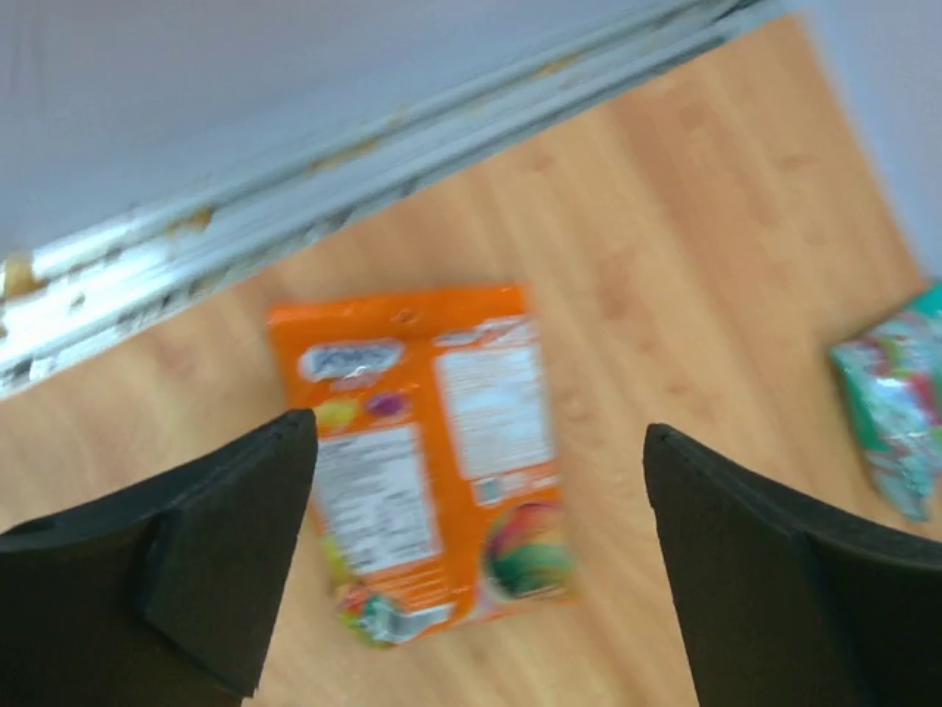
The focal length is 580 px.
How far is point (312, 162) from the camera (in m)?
0.311
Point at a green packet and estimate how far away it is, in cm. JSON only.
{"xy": [891, 367], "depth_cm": 39.9}
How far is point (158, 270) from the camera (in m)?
0.273
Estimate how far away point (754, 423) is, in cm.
38.3
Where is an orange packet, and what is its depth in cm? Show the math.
Pixel: (436, 501)
Opposite edges: (394, 294), (470, 618)
Apparent size = √((470 - 394)² + (618 - 294)²) = 333 px
Physical size ≈ 16.2 cm
Depth = focal length · physical size / apparent size = 580 · 16.2 / 333 = 28.2 cm
